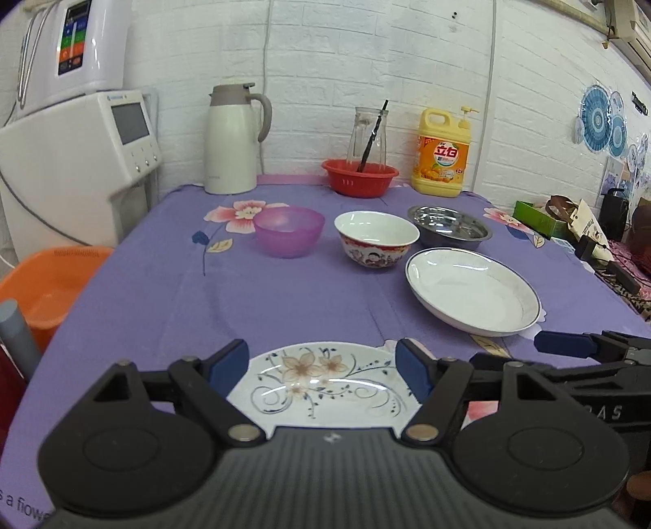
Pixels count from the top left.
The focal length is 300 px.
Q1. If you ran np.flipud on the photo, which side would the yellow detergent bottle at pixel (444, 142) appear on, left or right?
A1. right

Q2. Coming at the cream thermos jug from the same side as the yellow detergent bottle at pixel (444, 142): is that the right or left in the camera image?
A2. right

